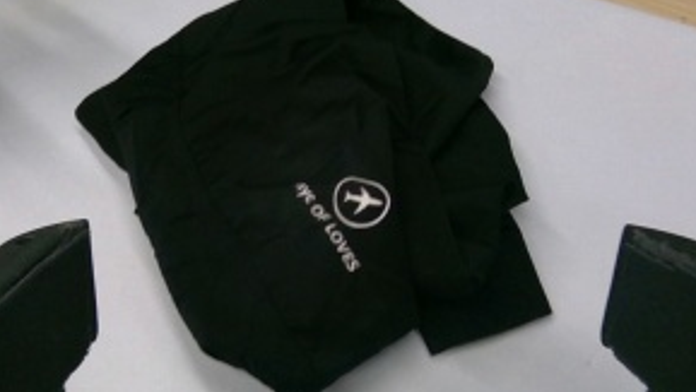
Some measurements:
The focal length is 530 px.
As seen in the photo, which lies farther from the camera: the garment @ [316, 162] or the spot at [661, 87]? the spot at [661, 87]
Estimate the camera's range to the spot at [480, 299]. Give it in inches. 8.7 in
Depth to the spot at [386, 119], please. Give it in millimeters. 241 mm
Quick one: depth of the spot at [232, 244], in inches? 8.3 in
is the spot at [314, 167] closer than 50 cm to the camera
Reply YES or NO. YES
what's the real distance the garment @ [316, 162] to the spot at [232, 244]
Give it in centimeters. 4.9 cm
